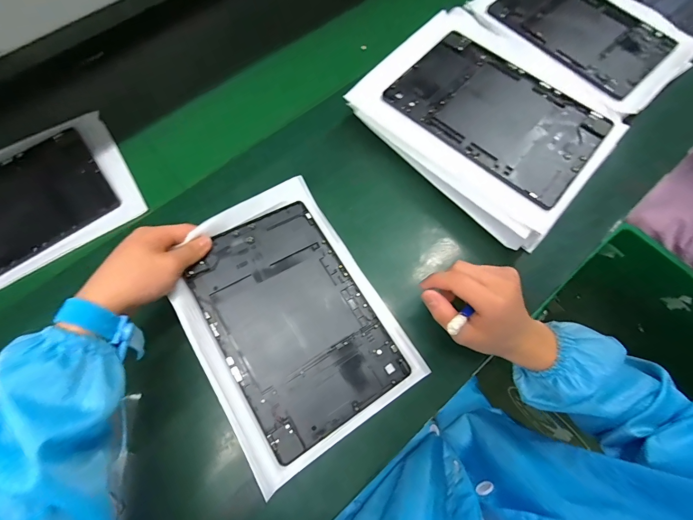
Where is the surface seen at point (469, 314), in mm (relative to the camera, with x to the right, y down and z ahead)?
(113, 50, 303)

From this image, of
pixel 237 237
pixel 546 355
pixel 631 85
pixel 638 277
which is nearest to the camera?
pixel 546 355

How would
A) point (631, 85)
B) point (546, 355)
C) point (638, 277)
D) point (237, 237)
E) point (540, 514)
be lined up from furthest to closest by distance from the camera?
point (638, 277) → point (631, 85) → point (237, 237) → point (546, 355) → point (540, 514)

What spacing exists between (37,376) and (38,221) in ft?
0.95

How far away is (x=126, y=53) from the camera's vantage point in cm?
60.9

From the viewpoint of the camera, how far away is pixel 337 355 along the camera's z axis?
34.7 centimetres

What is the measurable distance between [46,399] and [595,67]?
0.69 m

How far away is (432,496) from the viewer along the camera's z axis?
326mm

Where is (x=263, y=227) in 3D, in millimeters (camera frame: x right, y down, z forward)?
(-97, -38, 385)

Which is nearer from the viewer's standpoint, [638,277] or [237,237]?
[237,237]

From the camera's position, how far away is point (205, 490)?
33.3cm

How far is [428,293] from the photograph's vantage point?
12.26 inches

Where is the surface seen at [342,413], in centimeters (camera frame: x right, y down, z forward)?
(-0.4, 15.3, 32.8)

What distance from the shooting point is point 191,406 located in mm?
365

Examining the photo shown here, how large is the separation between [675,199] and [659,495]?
2.208 feet

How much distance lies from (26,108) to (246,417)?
66.9cm

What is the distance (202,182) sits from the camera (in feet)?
1.42

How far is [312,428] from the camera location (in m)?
0.32

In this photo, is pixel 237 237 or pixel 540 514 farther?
pixel 237 237

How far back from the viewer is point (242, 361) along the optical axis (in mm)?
327

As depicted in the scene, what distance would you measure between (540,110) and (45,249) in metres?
0.62

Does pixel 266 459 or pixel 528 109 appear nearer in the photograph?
pixel 266 459

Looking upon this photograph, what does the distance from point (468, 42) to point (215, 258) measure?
16.53 inches
